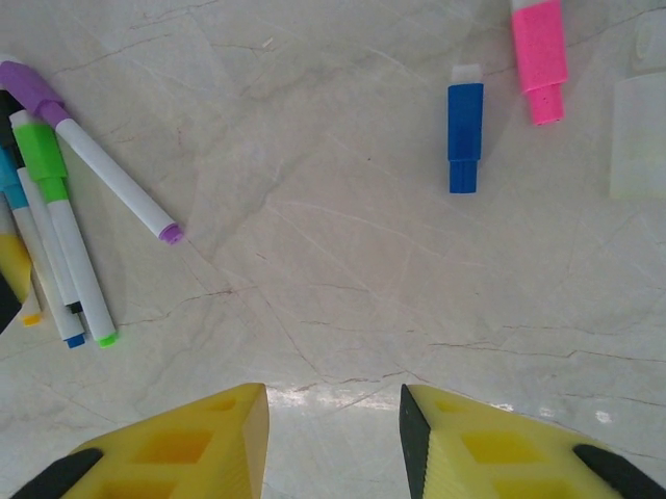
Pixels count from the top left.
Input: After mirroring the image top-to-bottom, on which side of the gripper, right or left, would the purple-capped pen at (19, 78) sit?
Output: Left
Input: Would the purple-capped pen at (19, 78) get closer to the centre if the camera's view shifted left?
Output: Yes
